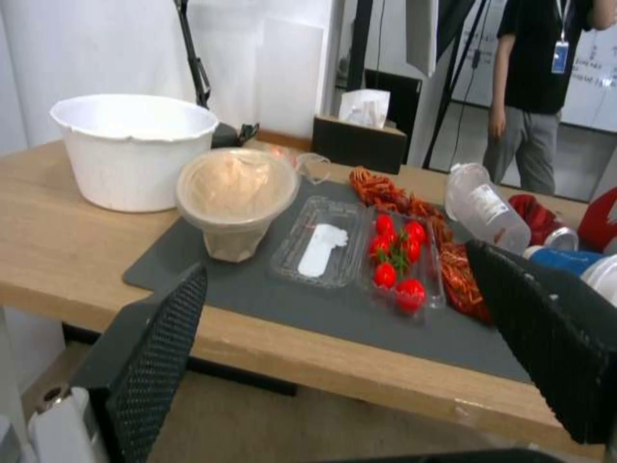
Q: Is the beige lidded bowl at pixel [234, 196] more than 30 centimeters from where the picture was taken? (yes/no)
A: yes
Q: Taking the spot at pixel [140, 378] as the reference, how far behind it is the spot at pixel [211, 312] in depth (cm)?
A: 24.9
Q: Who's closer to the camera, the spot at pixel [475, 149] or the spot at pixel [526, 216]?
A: spot at pixel [526, 216]
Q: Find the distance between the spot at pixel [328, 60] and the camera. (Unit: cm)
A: 85.8
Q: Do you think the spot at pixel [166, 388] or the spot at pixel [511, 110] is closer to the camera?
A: spot at pixel [166, 388]
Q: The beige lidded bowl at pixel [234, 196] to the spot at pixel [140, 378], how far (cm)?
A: 40.1
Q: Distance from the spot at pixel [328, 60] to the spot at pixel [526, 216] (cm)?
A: 55.9
